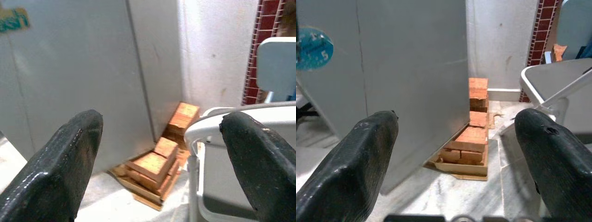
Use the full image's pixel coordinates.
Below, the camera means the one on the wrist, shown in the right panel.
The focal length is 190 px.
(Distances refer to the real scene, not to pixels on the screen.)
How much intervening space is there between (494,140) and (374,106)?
0.736m

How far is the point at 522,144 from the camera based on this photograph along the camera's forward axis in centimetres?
9.4

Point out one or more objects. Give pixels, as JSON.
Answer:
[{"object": "door", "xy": [389, 69]}]

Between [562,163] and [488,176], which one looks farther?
[488,176]

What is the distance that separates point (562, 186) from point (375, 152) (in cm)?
6.8

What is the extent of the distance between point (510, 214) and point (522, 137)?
78.8cm

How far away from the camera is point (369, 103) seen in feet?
1.360

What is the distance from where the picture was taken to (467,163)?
0.870 m

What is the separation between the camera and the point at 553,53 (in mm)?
958

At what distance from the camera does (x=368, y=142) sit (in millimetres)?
67

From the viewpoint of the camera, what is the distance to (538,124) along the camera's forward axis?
0.265 ft

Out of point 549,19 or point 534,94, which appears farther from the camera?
point 549,19

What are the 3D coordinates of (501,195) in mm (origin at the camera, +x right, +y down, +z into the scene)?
(240, 359, 795)

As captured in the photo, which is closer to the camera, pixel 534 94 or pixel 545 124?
pixel 545 124

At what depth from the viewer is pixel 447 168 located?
34.81 inches

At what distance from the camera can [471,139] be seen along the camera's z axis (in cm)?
80.1

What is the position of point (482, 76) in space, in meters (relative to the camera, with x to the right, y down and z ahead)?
(0.222, -0.206, 1.127)

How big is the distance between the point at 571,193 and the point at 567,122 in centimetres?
52.3
